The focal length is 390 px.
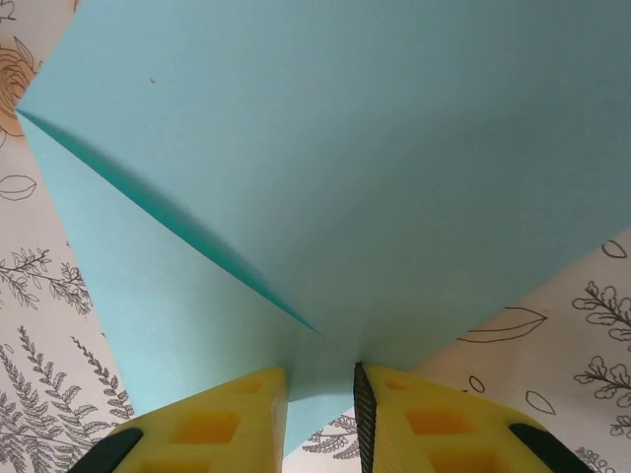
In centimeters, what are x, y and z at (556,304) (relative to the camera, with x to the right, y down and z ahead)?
(4.9, 1.4, 7.8)

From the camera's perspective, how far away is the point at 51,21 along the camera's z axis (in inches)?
4.18

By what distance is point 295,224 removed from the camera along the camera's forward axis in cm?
9.2

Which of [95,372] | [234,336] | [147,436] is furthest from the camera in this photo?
[95,372]

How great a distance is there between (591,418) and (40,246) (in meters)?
0.166

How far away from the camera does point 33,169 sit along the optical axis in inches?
4.87

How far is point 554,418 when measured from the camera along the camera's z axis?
0.084 metres

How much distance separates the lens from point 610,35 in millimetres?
65

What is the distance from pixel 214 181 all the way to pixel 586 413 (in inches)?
3.92

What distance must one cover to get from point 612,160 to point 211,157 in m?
0.085

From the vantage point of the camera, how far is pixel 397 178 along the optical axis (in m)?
0.082

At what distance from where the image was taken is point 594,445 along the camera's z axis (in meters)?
0.082

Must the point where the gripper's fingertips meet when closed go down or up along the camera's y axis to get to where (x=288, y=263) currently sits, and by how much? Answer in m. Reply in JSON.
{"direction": "up", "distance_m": 0.029}

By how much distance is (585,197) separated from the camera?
0.235 feet

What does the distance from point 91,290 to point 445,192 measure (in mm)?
115

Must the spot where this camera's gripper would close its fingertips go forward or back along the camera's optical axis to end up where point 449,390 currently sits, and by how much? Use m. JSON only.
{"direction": "back", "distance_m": 0.019}

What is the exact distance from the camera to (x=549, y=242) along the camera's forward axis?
0.075m

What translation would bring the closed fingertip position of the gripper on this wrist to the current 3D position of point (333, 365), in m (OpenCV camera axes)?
(0.003, -0.003, 0.004)

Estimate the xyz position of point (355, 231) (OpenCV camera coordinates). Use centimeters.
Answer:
(0.8, -0.1, 8.8)

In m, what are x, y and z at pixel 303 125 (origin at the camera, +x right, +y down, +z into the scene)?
(-0.003, -0.025, 0.087)

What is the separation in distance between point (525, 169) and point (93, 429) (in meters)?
0.171

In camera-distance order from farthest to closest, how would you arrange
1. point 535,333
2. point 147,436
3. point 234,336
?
point 234,336 > point 535,333 > point 147,436

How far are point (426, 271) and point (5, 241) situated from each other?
0.148 m

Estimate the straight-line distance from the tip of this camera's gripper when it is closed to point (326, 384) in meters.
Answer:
0.007

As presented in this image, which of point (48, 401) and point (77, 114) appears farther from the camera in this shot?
point (48, 401)

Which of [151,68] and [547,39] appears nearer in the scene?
[547,39]
